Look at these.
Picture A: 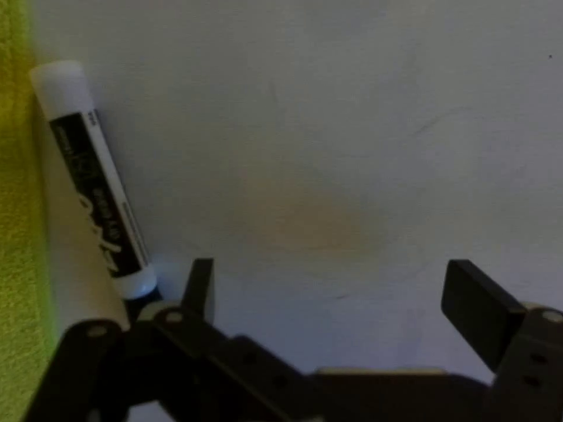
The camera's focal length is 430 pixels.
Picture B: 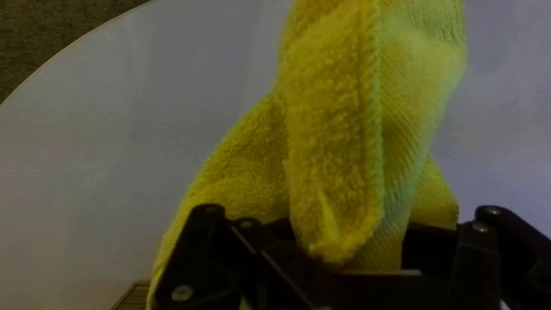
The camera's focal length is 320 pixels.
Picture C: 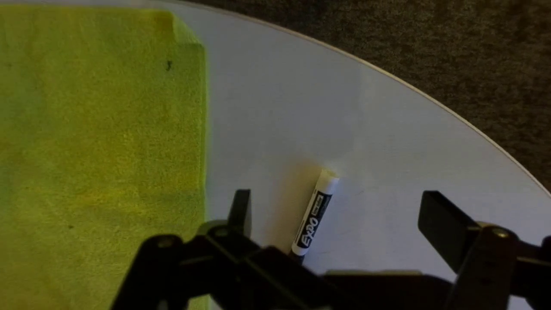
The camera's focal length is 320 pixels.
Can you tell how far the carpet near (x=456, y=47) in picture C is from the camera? About 0.893 m
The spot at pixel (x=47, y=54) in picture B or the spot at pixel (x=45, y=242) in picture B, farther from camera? The spot at pixel (x=47, y=54) in picture B
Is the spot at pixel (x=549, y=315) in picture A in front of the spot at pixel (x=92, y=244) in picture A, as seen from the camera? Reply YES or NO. YES
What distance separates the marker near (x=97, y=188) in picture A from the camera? About 0.159 m
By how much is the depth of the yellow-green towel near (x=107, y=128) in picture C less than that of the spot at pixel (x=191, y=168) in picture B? 0.114 m
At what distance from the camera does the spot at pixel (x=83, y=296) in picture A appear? About 0.185 m
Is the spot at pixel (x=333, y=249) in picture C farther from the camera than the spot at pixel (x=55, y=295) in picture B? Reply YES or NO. NO
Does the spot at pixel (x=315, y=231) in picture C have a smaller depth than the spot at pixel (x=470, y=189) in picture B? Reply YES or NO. YES
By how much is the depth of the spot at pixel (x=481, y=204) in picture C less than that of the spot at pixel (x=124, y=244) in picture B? 0.155 m
